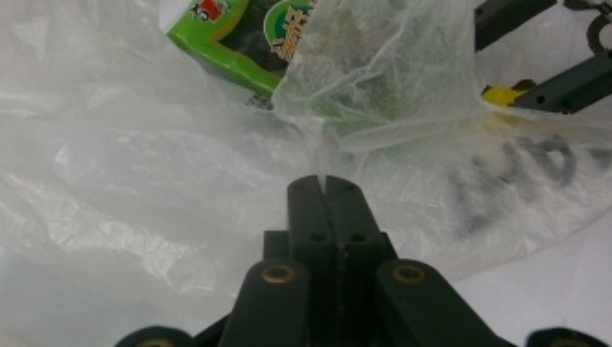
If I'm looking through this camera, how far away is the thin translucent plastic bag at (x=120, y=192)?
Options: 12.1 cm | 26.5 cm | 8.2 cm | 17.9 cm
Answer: 17.9 cm
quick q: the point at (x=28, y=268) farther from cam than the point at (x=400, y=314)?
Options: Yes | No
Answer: Yes
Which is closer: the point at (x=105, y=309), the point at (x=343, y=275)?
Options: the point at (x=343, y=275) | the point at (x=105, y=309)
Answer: the point at (x=343, y=275)
